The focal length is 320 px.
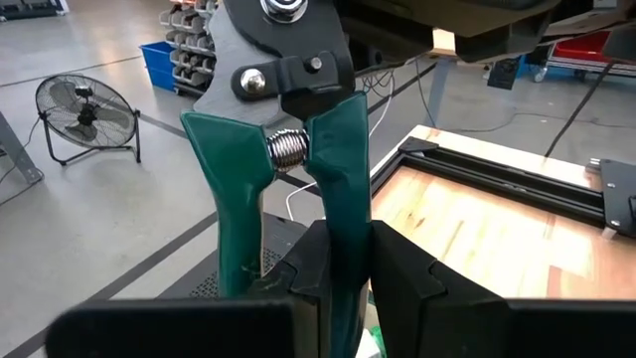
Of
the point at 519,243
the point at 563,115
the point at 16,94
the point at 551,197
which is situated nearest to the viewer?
the point at 519,243

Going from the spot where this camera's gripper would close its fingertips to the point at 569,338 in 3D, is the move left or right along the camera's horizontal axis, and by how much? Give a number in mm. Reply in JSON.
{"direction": "right", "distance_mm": 18}

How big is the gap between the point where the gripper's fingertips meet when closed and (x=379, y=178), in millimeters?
447

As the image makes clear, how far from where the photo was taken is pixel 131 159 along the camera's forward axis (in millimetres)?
2248

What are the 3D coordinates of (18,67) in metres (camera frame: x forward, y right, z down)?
(3.599, -3.411, -1.295)

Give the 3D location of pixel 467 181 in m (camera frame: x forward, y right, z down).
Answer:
(0.543, 0.249, -0.001)

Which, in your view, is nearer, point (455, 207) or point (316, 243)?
point (316, 243)

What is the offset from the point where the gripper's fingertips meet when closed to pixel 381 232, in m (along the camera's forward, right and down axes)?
(-0.016, 0.007, -0.005)

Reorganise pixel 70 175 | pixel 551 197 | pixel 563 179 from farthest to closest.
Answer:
pixel 70 175, pixel 563 179, pixel 551 197

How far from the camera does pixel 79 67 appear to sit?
142.87 inches

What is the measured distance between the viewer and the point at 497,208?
0.498 meters

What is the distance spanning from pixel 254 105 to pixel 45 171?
2.717 m

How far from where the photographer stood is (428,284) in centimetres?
6.4

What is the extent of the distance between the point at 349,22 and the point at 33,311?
173.9cm

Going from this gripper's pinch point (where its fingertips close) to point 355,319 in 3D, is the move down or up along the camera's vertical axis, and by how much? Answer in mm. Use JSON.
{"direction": "down", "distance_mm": 22}

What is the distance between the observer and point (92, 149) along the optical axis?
2.244 meters

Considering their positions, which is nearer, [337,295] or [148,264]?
[337,295]

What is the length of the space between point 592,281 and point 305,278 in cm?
46.9

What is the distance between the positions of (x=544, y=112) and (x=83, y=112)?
3668mm

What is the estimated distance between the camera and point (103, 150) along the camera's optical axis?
91.92 inches

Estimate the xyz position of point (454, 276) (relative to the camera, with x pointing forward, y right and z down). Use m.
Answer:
(0.067, 0.028, 0.020)

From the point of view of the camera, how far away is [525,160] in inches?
23.52

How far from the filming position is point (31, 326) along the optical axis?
121.6 cm

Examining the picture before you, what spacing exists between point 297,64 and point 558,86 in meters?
4.388

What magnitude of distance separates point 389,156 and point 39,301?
1.561 m

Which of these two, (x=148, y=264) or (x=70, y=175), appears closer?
(x=148, y=264)

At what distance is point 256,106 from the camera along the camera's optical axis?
81mm
